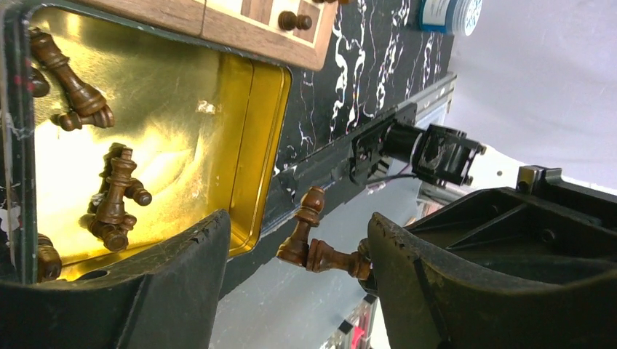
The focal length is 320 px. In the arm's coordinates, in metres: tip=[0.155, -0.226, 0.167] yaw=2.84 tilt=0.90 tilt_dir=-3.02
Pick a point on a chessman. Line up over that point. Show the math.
Chessman: pixel (316, 257)
Going straight down, the gripper lands at: (148, 131)
Error right in the picture ≈ 0.003 m
Error up in the picture ≈ -0.023 m
Picture right, in the arm's axes = (cos(yaw), sin(yaw)) = (cos(2.84), sin(2.84)) = (-0.955, 0.297)
Picture up, in the arm's axes = (-sin(yaw), cos(yaw)) = (-0.297, -0.955)
Move = error right × picture right + error up × picture up = 0.003 × (-0.955, 0.297) + (-0.023) × (-0.297, -0.955) = (0.004, 0.023) m
Target = tip + move = (0.155, -0.226) + (0.004, 0.023) = (0.159, -0.203) m
Length of the move = √(0.004² + 0.023²) = 0.023 m
Lined up to begin with (within 0.02 m)? 0.023 ≥ 0.02, so no
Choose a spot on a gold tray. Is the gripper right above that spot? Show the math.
Gold tray: pixel (198, 98)
Going straight down, the gripper lands at: (148, 131)
Error right in the picture ≈ 0.045 m
Error up in the picture ≈ 0.015 m
Picture right, in the arm's axes = (cos(yaw), sin(yaw)) = (cos(2.84), sin(2.84)) = (-0.955, 0.297)
Picture up, in the arm's axes = (-sin(yaw), cos(yaw)) = (-0.297, -0.955)
Move = error right × picture right + error up × picture up = 0.045 × (-0.955, 0.297) + 0.015 × (-0.297, -0.955) = (-0.047, -0.001) m
Target = tip + move = (0.155, -0.226) + (-0.047, -0.001) = (0.108, -0.227) m
Length of the move = √((-0.047)² + (-0.001)²) = 0.047 m
Lined up (within 0.02 m)? 0.047 ≥ 0.02, so no
